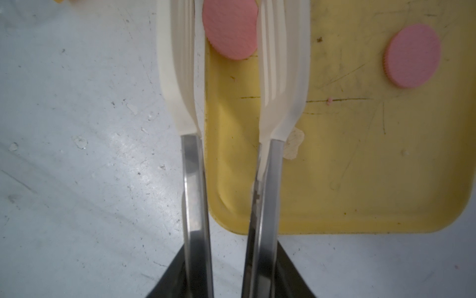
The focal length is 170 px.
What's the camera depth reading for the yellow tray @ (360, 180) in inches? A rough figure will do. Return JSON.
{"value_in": 6}
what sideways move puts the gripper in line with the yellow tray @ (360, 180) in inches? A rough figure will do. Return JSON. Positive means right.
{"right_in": 4}
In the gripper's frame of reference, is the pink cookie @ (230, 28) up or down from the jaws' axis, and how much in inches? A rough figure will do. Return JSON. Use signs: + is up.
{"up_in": 4}
